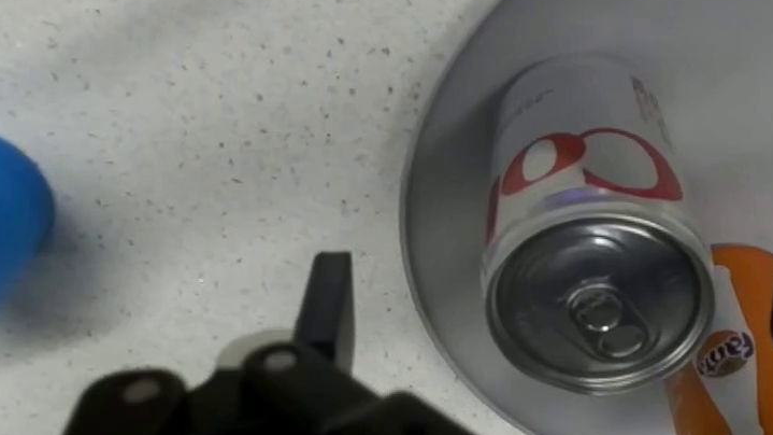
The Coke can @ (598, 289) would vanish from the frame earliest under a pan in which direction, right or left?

left

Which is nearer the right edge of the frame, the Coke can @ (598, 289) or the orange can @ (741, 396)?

the orange can

